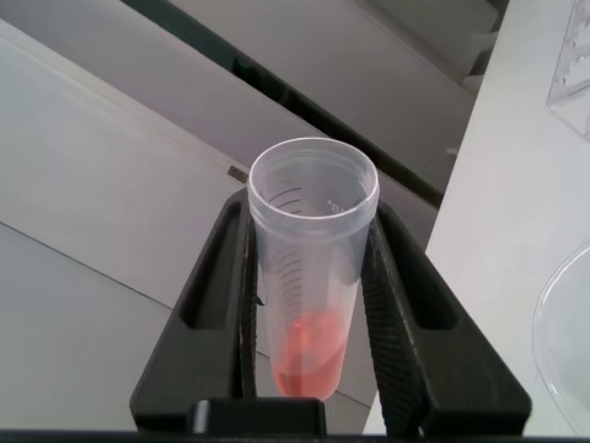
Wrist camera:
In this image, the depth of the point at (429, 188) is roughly 1686 millimeters.
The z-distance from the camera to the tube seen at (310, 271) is 108 millimeters.
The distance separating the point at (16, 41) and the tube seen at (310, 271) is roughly 913 millimeters.
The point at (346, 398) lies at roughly 1121 millimeters from the camera.
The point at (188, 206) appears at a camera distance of 877 millimeters.
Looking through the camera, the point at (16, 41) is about 736 millimeters away.
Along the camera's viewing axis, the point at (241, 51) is 1392 millimeters out.
